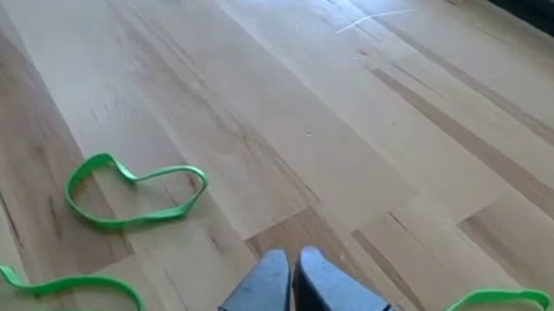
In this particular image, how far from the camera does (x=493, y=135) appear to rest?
26.8cm

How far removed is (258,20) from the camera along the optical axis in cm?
33.9

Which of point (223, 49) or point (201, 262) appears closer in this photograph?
point (201, 262)

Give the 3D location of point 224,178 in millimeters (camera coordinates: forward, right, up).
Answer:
(233, -26, -12)

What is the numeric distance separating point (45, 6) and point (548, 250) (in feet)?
1.145

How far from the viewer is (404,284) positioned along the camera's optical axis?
19.8 cm

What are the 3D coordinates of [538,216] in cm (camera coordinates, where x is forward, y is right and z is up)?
(22.9, 12.5, -2.9)

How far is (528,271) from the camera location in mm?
207

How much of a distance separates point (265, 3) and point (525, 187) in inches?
8.57

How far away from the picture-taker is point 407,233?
217 mm

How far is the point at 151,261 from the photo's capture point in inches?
7.77

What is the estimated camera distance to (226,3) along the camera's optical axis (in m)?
0.353

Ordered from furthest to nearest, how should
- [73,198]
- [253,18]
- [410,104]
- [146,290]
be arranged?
1. [253,18]
2. [410,104]
3. [73,198]
4. [146,290]

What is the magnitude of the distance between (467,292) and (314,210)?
0.074 m

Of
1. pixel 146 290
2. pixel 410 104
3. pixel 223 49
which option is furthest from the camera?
pixel 223 49

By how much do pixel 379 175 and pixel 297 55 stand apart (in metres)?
0.110

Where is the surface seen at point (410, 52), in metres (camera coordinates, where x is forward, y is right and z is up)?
(0.321, 0.087, 0.067)

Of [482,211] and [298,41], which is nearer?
[482,211]

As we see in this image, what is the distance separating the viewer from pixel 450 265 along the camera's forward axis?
0.677 ft

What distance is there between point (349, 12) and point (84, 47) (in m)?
0.187

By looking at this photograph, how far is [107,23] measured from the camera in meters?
0.325

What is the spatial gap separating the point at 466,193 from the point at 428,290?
6.2 centimetres

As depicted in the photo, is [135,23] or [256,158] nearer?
[256,158]
